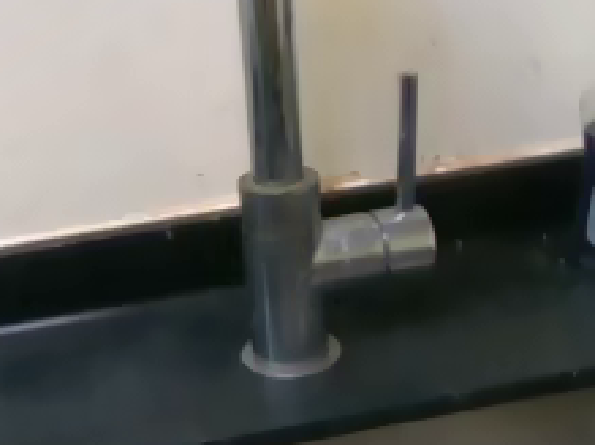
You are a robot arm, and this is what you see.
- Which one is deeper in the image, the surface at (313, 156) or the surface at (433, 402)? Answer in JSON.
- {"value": "surface at (313, 156)"}
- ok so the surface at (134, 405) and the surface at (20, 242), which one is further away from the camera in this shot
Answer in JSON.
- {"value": "surface at (20, 242)"}
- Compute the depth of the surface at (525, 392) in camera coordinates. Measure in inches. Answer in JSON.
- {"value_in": 17.2}
